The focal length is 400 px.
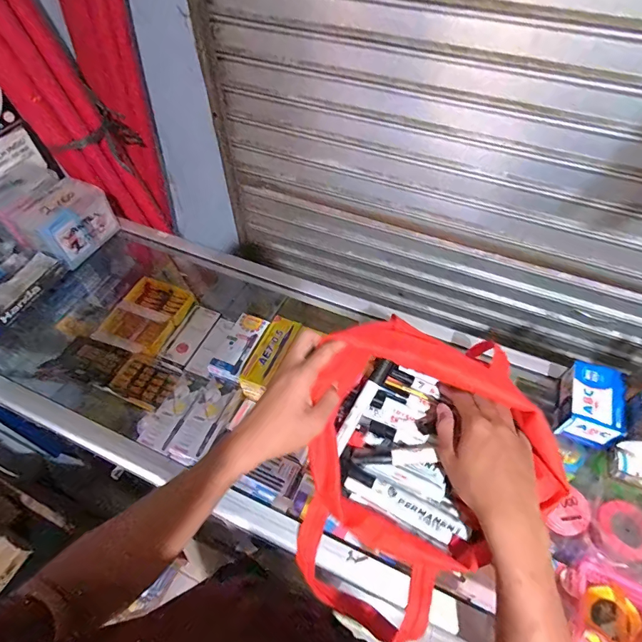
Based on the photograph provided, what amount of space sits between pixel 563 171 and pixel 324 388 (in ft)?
2.036

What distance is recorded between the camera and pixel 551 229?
2.619ft

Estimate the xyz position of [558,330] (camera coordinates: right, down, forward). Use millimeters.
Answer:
(590, 24, 982)

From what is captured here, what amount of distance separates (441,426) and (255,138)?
77.9 cm

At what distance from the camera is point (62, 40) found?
0.824 meters

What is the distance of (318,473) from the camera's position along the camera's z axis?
421 millimetres

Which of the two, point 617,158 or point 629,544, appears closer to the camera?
point 629,544

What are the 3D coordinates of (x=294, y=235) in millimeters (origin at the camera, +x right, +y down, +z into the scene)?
(-75, -245, 1137)

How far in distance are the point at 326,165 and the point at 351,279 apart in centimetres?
35.8

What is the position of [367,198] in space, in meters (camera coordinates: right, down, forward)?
(0.110, -0.292, 0.945)

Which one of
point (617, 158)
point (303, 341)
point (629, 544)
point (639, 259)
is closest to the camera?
point (303, 341)

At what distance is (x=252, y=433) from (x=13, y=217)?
57.2 centimetres

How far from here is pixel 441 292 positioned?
1043 millimetres

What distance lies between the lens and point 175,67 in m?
1.009

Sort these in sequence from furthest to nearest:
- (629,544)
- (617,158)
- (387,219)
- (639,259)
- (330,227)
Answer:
(330,227)
(387,219)
(639,259)
(617,158)
(629,544)

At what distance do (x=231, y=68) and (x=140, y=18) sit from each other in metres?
0.269

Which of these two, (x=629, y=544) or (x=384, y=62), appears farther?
(x=384, y=62)

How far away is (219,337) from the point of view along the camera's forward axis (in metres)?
0.820

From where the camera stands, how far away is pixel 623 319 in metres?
0.886

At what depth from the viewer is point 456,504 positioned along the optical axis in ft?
1.412

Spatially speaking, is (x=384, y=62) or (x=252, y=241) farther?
(x=252, y=241)

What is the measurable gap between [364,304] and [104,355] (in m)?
0.565

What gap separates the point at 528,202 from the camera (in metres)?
0.777
